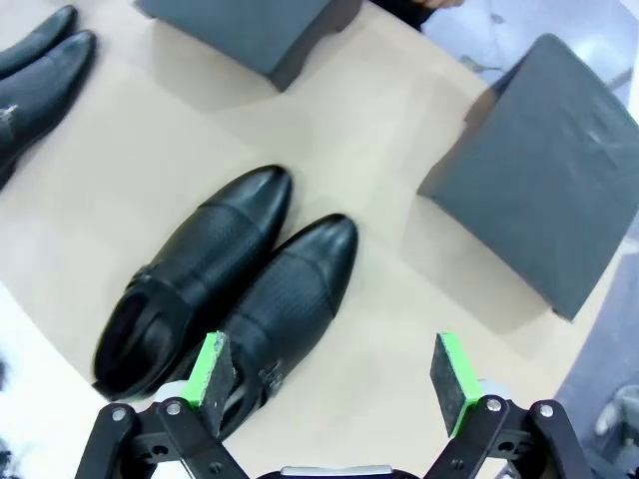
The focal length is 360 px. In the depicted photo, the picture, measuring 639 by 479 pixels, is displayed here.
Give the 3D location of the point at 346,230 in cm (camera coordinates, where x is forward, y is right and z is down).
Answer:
(33.2, 2.1, -1.5)

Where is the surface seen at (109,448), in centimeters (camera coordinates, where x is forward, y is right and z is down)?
(7.0, -5.4, 5.1)

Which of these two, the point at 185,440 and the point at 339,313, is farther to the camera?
the point at 339,313

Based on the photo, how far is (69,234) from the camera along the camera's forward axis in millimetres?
346

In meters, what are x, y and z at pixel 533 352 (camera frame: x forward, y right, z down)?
(0.373, 0.252, 0.128)

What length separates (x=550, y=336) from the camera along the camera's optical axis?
1.236ft

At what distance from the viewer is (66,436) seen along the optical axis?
1.040 ft

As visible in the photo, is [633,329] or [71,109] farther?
[633,329]

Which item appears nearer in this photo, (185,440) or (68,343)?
(185,440)

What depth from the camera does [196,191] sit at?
363 mm

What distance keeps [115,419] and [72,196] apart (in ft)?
1.234

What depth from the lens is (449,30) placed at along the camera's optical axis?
1241 millimetres

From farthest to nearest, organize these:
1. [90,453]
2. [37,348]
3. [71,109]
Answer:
[71,109] → [37,348] → [90,453]

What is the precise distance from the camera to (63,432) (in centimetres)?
31.7

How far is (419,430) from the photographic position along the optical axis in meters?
0.355

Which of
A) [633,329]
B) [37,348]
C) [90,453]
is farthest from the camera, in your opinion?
[633,329]

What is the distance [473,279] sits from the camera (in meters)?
0.377

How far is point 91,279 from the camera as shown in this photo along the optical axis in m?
0.344

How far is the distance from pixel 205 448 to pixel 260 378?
20.1 centimetres

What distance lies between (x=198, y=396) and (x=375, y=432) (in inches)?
12.31

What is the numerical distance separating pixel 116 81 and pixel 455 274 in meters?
0.466

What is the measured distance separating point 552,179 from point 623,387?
1750 millimetres

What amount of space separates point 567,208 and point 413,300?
0.189m
